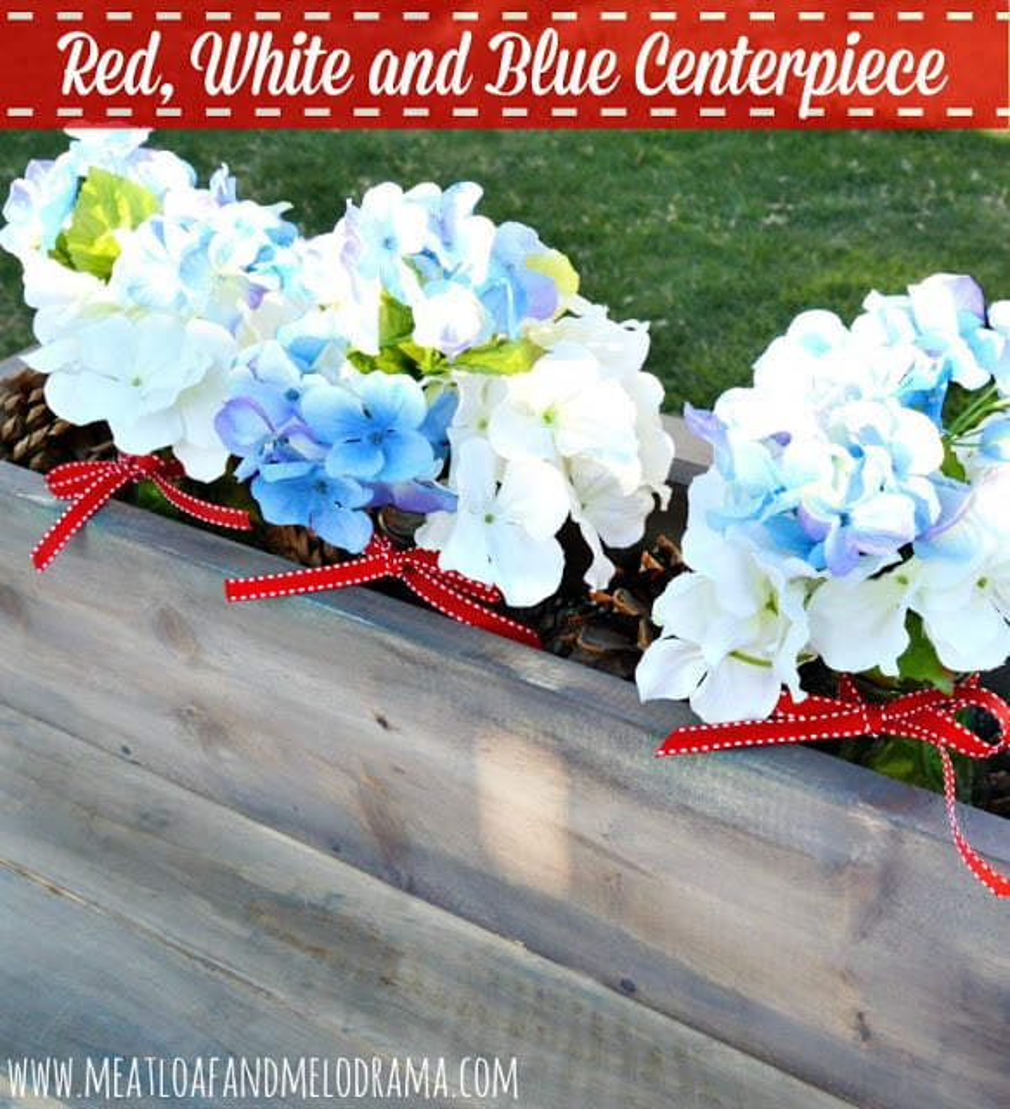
**Question:** Need depth of the blue flower cluster at (446, 265) from the camera.
A: 94.9 centimetres
B: 45.7 centimetres
C: 196.9 centimetres
D: 408.6 centimetres
**Answer:** A: 94.9 centimetres

**Question:** Let me know the depth of the white flower cluster at (553, 458).
A: 93.2 centimetres
B: 51.6 centimetres
**Answer:** A: 93.2 centimetres

**Question:** How far into the scene is the ribbon tail at (307, 579), counting from the camera?
A: 39.1 centimetres
B: 62.3 centimetres
C: 158.4 centimetres
D: 99.3 centimetres
**Answer:** D: 99.3 centimetres

